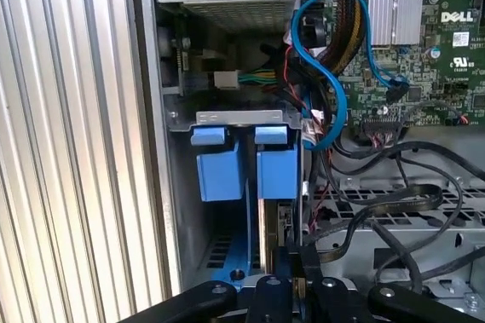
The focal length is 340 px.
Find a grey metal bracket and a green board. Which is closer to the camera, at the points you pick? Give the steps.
Grey metal bracket: pixel (235, 119), depth ≈ 17.2 cm
Green board: pixel (453, 41), depth ≈ 28.3 cm
Compare the depths: 17.2 < 28.3
Answer: grey metal bracket
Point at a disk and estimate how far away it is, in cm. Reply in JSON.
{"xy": [269, 237], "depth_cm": 19.2}
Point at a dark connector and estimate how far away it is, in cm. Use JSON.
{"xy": [292, 256], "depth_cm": 15.3}
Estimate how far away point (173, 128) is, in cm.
17.4
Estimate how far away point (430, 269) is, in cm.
24.7
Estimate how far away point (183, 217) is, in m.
0.21
